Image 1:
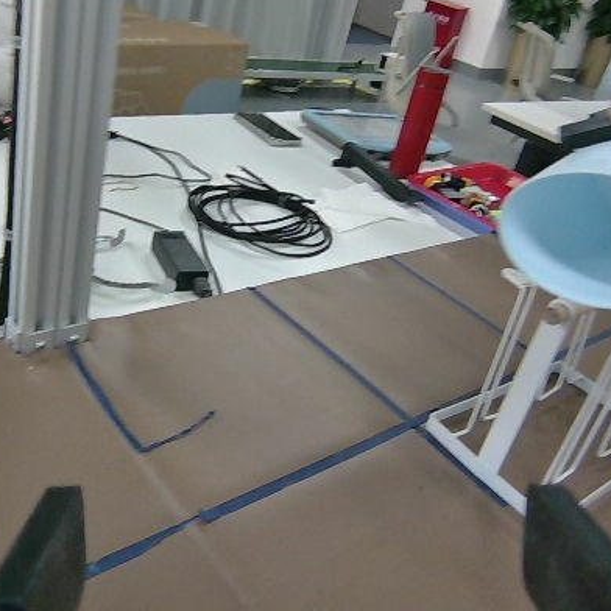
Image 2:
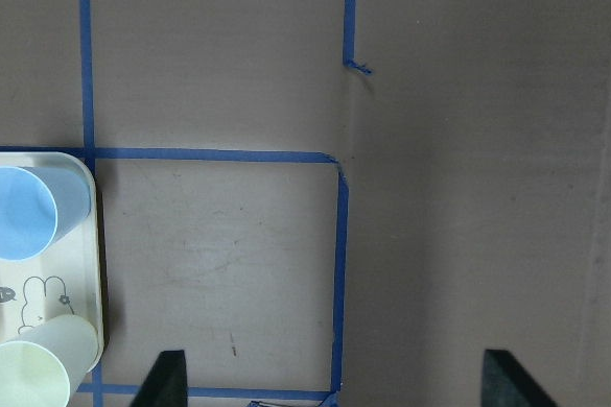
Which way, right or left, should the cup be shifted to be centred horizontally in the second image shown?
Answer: Right.
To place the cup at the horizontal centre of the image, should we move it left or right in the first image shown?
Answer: Left.
